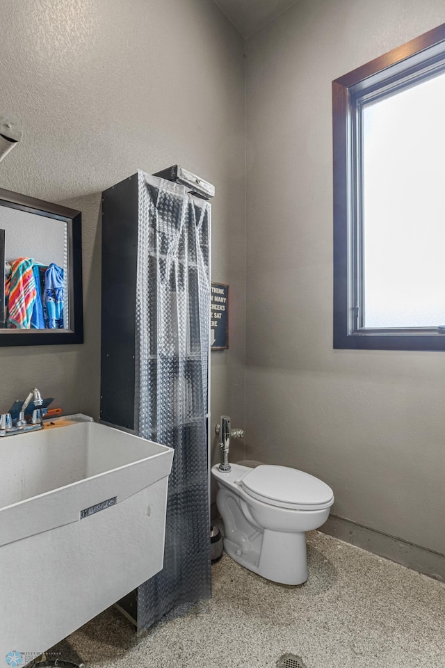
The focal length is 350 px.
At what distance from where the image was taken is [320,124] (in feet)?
6.65

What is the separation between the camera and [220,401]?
7.18 feet

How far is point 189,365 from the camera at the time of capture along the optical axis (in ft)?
4.96

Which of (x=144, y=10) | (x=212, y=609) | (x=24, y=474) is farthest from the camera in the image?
(x=144, y=10)

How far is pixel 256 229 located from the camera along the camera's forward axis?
2332 millimetres

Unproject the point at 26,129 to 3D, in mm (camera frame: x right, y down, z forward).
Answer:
(-725, -754, 1289)

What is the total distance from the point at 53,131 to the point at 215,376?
1450mm

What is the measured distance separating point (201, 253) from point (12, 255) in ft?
2.42

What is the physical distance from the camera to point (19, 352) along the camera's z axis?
127cm

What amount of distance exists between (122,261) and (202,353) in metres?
0.52

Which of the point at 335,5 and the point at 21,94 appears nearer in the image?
the point at 21,94

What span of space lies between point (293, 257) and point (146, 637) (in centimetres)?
194

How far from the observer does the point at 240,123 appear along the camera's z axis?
2.38m

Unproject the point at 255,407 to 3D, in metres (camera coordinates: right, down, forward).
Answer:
(0.22, 0.49, 2.32)

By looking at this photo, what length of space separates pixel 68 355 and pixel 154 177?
0.79 meters

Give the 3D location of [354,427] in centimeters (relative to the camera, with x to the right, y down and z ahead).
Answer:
(72, 51, 189)

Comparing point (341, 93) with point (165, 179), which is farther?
point (341, 93)

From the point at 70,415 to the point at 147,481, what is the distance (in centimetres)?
56

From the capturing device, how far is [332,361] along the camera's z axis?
1.98m

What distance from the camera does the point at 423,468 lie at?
66.3 inches

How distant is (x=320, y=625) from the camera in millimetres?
1362

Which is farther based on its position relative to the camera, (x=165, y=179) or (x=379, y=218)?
(x=379, y=218)

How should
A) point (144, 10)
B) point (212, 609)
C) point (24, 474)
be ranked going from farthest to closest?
1. point (144, 10)
2. point (212, 609)
3. point (24, 474)
